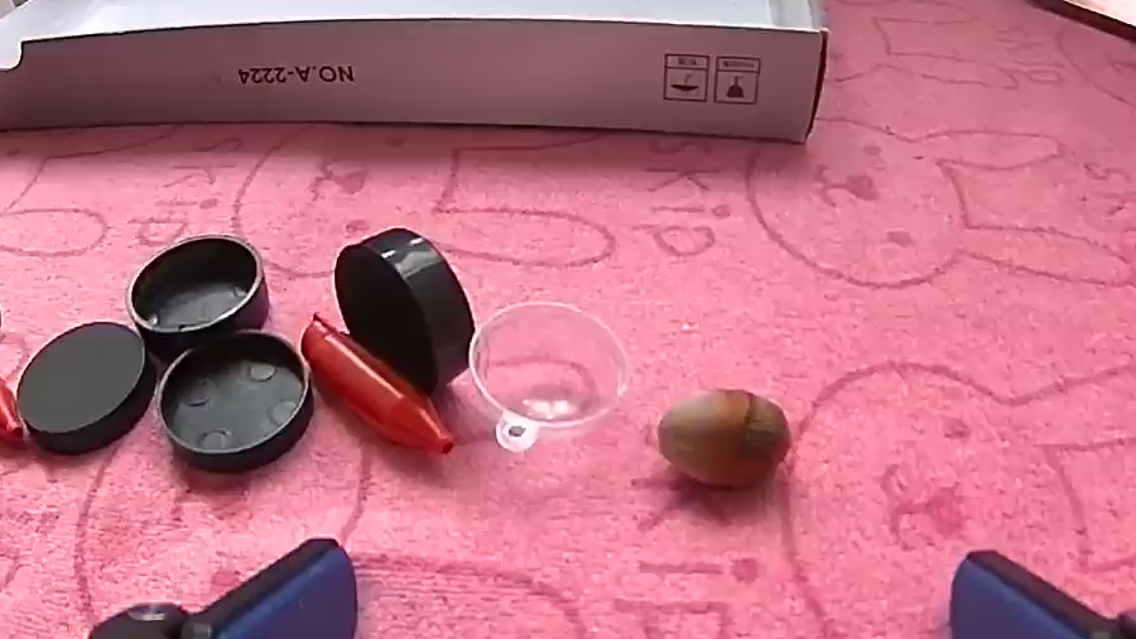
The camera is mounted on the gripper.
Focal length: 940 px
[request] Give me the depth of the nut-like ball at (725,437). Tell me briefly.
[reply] The nut-like ball at (725,437) sits 16.9 centimeters from the camera.
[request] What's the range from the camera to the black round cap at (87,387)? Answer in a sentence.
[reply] The depth at the black round cap at (87,387) is 17.7 centimeters.
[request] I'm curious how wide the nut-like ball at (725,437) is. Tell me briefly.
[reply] Edge to edge, the nut-like ball at (725,437) spans 2.4 centimeters.
